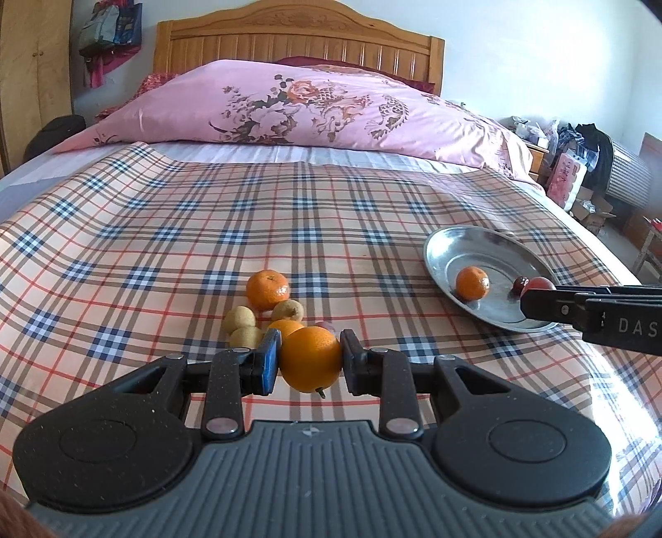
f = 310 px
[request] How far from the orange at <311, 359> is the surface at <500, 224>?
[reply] 47.3 centimetres
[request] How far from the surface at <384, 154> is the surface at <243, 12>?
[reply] 156.1 centimetres
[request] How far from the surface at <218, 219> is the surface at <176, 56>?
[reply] 188.5 centimetres
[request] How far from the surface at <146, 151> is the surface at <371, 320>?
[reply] 64.4 centimetres
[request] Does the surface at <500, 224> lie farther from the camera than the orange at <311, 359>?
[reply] yes
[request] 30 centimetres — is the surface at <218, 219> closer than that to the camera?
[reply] no
